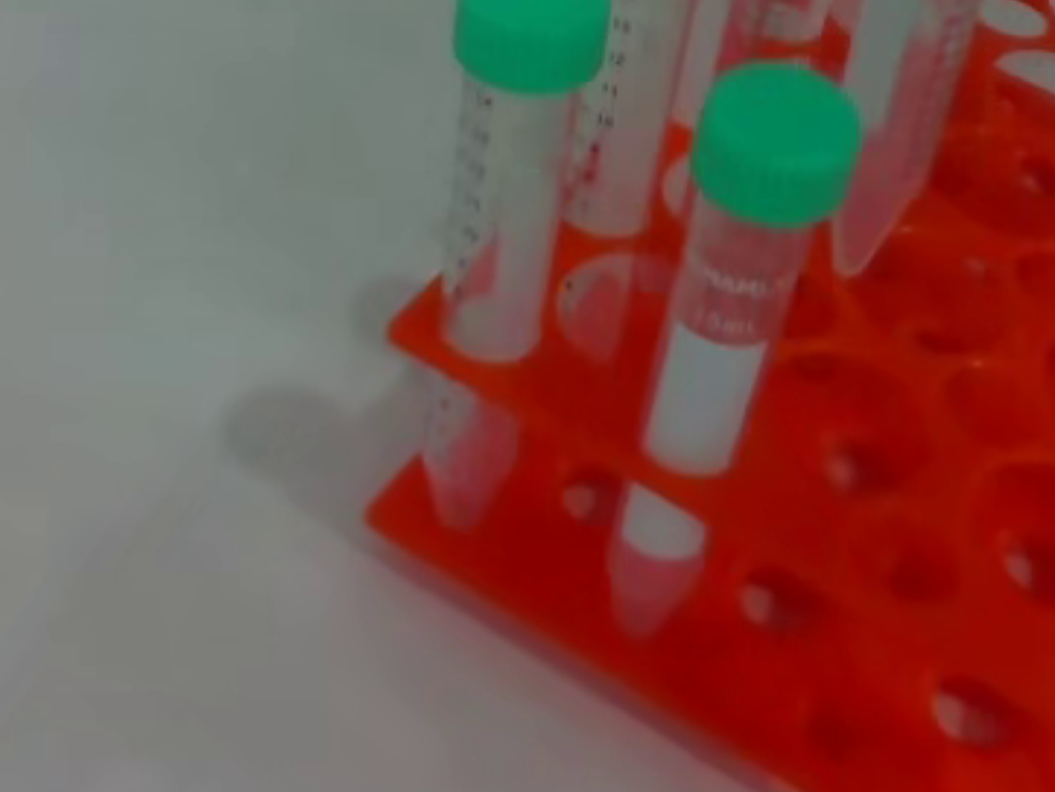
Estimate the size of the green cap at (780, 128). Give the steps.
Real size ≈ 2.2 cm
Edge pixels: (757, 224), (796, 65)
Size in the image = √((796 − 757)² + (224 − 65)²) = 164 px
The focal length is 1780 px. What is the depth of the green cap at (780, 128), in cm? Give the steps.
Depth = focal length × real size ÷ size in the image = 1780 × 2.2 ÷ 164 = 23.9 cm
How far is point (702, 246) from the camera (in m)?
0.24
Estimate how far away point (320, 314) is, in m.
0.35
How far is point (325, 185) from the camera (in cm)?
37.6
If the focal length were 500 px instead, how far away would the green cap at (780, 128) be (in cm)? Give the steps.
Depth = focal length × real size ÷ size in the image = 500 × 2.2 ÷ 164 = 6.7 cm
